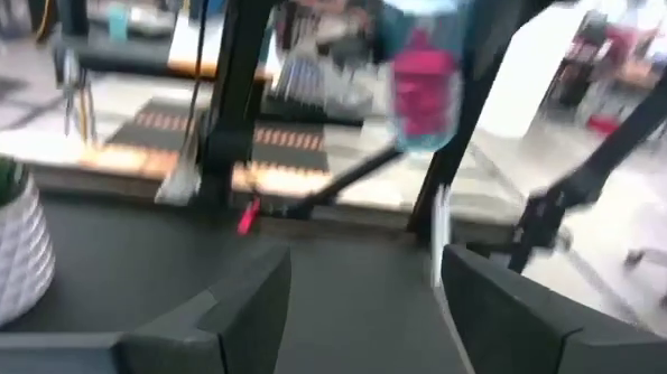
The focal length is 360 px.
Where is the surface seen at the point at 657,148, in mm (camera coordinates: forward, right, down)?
(4663, 4212, -503)

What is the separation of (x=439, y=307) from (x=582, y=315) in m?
0.488

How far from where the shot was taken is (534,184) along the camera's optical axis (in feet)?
9.700

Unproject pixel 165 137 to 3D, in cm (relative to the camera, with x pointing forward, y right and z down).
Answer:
(245.2, -113.4, -33.6)

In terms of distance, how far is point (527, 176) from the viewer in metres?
3.073

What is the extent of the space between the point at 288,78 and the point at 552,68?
356.1 cm

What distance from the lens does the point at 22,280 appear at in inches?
14.41

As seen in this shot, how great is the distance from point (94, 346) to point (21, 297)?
0.461 metres

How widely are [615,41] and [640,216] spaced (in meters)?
2.170

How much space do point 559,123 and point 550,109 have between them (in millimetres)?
507

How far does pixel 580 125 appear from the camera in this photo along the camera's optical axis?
15.375 feet

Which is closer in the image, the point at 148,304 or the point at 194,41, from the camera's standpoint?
the point at 148,304

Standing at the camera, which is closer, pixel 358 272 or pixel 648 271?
pixel 358 272

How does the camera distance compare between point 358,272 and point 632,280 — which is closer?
point 358,272

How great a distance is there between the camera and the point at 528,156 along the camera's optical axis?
3513 millimetres

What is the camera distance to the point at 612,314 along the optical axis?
1799mm

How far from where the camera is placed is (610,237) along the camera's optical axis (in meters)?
2.505

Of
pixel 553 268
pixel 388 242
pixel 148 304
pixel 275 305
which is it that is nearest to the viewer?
pixel 275 305

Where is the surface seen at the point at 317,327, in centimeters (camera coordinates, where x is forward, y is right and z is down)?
(44.0, -1.9, 17.2)

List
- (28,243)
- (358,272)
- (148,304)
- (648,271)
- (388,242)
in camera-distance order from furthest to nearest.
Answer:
(648,271) → (388,242) → (358,272) → (148,304) → (28,243)

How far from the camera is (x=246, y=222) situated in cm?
57.0

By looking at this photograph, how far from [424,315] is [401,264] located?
10.0cm

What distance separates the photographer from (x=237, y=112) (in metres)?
0.498
